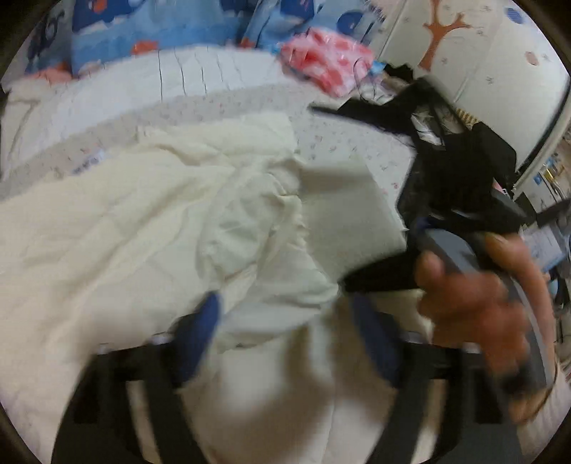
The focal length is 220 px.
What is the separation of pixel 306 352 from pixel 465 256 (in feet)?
0.386

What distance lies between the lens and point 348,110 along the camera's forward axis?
106 millimetres

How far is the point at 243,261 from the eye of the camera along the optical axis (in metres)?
0.168

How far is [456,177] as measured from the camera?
0.274 ft

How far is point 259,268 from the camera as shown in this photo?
17.0cm

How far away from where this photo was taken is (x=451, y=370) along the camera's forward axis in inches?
2.02

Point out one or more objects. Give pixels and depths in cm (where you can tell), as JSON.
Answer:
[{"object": "grey handle", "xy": [460, 250], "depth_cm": 7.2}, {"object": "pink packet", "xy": [332, 64], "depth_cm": 46.6}, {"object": "cream padded jacket", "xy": [150, 221], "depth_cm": 16.2}, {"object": "white quilted cover", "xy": [171, 79], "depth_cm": 34.0}, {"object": "white wardrobe", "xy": [482, 54]}]

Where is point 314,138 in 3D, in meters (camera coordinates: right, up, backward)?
(0.039, 0.146, -0.293)

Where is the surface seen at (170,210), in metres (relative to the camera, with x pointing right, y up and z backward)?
(-0.105, 0.025, -0.175)

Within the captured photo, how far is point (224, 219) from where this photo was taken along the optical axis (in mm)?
183

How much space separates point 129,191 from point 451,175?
26.2 centimetres

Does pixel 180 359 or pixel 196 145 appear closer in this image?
pixel 180 359

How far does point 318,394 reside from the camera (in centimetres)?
12.2

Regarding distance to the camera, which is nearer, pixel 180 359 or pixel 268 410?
pixel 180 359

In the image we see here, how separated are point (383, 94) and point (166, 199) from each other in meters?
0.688

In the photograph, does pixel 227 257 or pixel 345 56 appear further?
pixel 345 56

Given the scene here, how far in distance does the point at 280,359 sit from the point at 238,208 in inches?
5.12

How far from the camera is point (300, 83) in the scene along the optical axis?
42.5 cm
